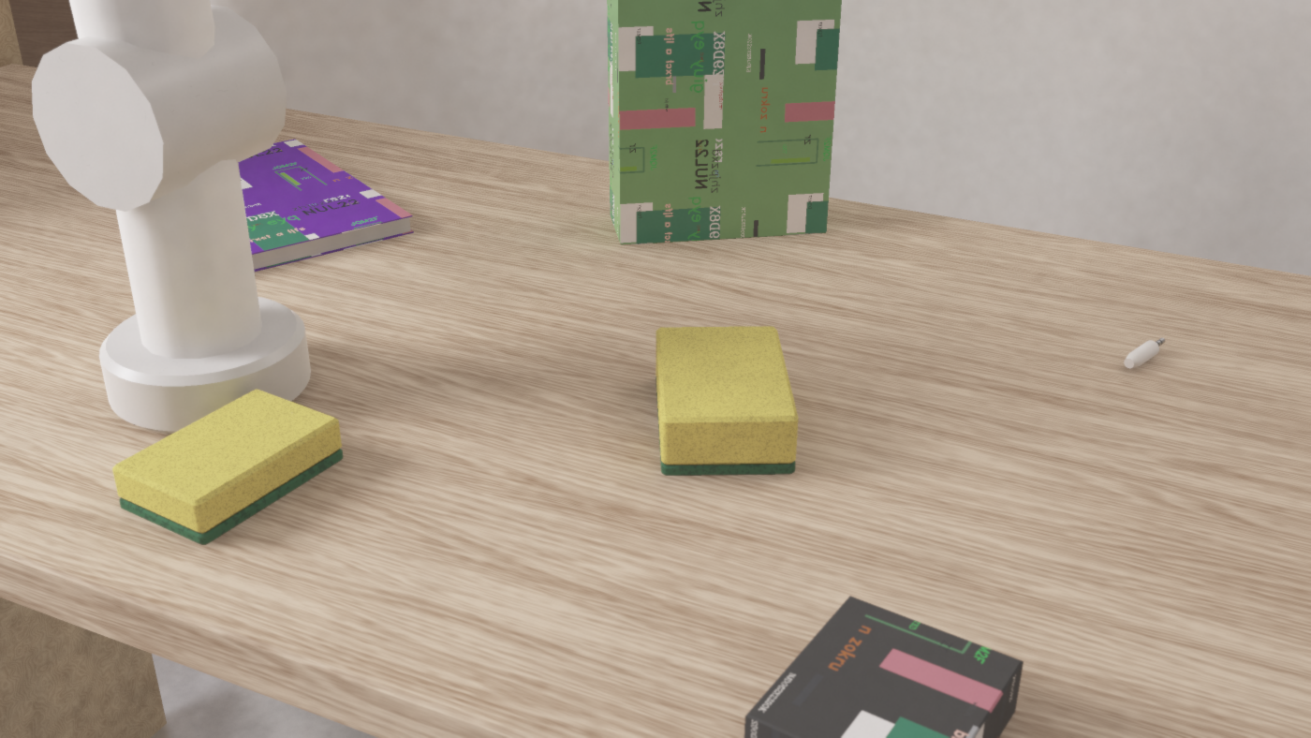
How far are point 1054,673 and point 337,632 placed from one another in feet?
0.974

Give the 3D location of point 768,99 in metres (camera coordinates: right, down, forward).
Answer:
(0.076, -0.181, 0.910)

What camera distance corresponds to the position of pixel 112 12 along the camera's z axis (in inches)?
24.91

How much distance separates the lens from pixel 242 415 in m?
0.684

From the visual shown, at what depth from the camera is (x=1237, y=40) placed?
1037 millimetres

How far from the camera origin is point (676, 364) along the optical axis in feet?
2.346

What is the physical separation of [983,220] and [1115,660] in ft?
2.244

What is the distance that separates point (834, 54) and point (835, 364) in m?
0.238

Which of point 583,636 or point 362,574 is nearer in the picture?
point 583,636

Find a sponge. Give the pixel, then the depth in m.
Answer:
[724, 402], 0.680 m

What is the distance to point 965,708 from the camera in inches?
19.43

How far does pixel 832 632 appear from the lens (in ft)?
1.744

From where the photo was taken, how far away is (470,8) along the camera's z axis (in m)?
1.321

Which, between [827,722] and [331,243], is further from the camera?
[331,243]

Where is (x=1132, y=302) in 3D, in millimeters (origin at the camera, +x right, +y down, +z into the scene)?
(304, -43, 864)

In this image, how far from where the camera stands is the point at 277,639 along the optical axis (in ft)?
1.864

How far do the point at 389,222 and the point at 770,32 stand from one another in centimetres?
29.4

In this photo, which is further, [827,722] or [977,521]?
[977,521]
